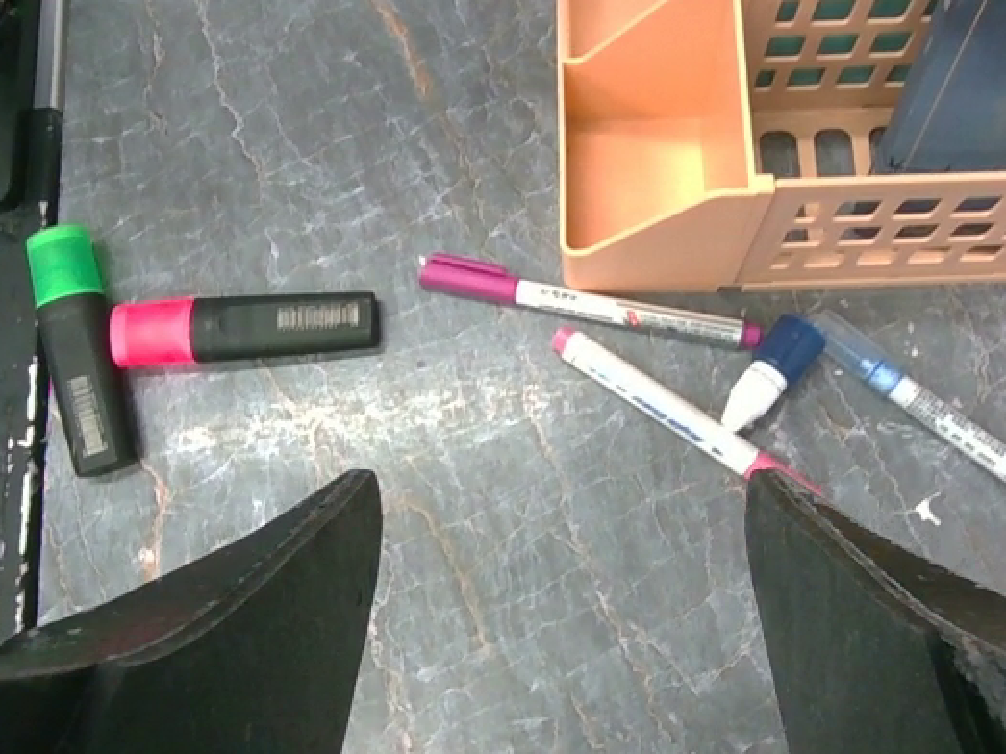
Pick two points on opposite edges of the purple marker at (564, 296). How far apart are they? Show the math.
Physical size ~ 14.1 cm
Opposite edges: (421, 268), (760, 336)
Apparent size = sqrt((760 - 421)**2 + (336 - 268)**2) = 346 px
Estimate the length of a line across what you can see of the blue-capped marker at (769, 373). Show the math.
Physical size ~ 5.1 cm
Opposite edges: (727, 426), (809, 324)
Apparent size = sqrt((809 - 727)**2 + (426 - 324)**2) = 131 px
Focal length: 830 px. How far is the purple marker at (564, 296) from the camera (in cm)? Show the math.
Distance from the camera = focal length * physical size / apparent size = 830 * 14.1 / 346 = 33.8 cm
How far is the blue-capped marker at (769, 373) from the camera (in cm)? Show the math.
Distance from the camera = focal length * physical size / apparent size = 830 * 5.1 / 131 = 32.3 cm
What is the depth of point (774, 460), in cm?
32.4
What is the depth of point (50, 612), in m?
0.32
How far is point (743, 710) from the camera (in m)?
0.31
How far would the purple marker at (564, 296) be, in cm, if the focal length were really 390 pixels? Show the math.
Distance from the camera = focal length * physical size / apparent size = 390 * 14.1 / 346 = 15.9 cm
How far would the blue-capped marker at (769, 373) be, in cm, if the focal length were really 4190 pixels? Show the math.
Distance from the camera = focal length * physical size / apparent size = 4190 * 5.1 / 131 = 163.1 cm
